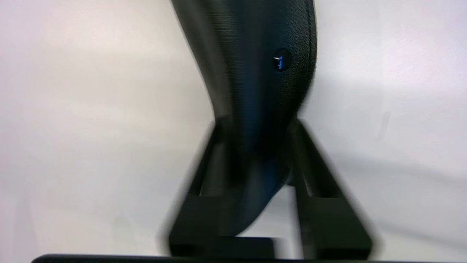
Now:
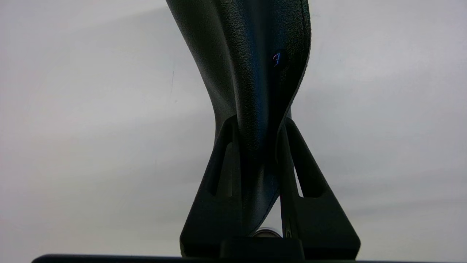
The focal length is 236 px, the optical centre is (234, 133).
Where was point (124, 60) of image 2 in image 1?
out of view
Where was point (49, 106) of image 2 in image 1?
out of view
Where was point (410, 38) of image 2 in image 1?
out of view
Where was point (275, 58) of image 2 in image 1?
moved
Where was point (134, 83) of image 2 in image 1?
out of view
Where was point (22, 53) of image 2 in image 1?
out of view
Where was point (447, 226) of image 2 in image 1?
out of view
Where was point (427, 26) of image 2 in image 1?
out of view
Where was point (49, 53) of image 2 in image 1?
out of view
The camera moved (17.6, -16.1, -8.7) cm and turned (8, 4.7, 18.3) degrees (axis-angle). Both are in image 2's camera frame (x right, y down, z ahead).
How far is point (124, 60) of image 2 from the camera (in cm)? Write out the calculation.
In image 1: out of view, so can't triangulate
Estimated depth ≈ 23.6 cm
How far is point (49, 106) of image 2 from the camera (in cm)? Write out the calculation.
In image 1: out of view, so can't triangulate
Estimated depth ≈ 24.9 cm
